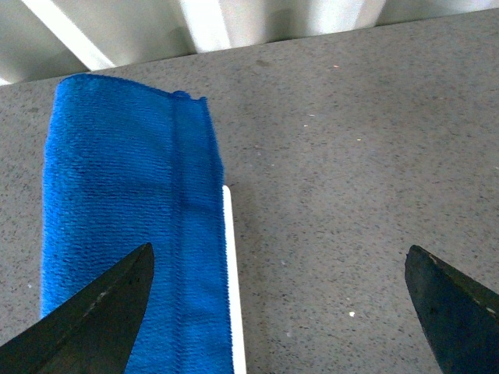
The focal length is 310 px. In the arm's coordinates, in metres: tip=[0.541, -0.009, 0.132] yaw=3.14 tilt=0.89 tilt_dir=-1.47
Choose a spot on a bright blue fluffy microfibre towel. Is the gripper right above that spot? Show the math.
Bright blue fluffy microfibre towel: at (134, 171)
Where the gripper would land: (280, 292)
Gap right in the picture ≈ -0.085 m
Gap up in the picture ≈ 0.060 m
Picture right, in the arm's axes = (cos(yaw), sin(yaw)) = (cos(3.14), sin(3.14)) = (-1.000, 0.002)
Picture up, in the arm's axes = (-sin(yaw), cos(yaw)) = (-0.002, -1.000)
Move = gap right × picture right + gap up × picture up = -0.085 × (-1.000, 0.002) + 0.060 × (-0.002, -1.000) = (0.085, -0.060) m
Goal = tip + move = (0.541, -0.009) + (0.085, -0.060) = (0.626, -0.069) m
Length of the move = √(0.085² + (-0.060)²) = 0.104 m
Lined up (within 0.02 m)? 0.104 ≥ 0.02, so no
